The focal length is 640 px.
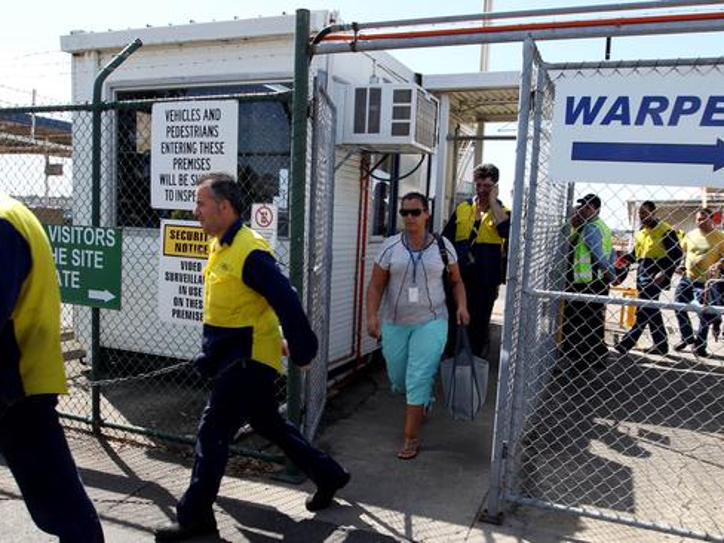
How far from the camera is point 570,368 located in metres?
7.22

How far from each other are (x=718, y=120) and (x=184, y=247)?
121 inches

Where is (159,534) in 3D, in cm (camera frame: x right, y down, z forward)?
(-103, 134, 324)

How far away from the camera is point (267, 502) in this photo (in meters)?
3.75

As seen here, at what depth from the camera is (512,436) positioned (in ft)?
11.7

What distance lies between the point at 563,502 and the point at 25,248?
3288 millimetres

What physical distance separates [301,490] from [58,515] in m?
1.75

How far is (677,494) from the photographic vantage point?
4090 millimetres

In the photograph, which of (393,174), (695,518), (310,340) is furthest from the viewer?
(393,174)

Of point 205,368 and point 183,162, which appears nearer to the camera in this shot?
point 205,368

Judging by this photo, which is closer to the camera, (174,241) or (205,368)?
(205,368)

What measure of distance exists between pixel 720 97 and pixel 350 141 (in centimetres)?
313

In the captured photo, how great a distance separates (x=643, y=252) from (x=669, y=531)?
520 cm

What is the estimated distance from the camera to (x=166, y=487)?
3928 mm

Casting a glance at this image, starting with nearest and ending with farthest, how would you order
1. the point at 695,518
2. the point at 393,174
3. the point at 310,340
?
the point at 310,340 → the point at 695,518 → the point at 393,174

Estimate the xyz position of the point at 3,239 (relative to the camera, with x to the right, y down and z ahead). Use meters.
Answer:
(-1.24, -0.11, 2.20)

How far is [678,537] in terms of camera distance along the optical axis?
3576 millimetres

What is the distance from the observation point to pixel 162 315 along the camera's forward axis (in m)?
4.28

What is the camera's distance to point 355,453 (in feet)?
15.0

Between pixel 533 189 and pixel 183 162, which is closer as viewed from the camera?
pixel 533 189

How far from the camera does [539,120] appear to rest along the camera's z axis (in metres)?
3.35

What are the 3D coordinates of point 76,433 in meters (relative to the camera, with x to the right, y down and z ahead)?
(-2.13, 1.21, 4.74)

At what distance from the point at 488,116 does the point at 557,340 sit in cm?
414
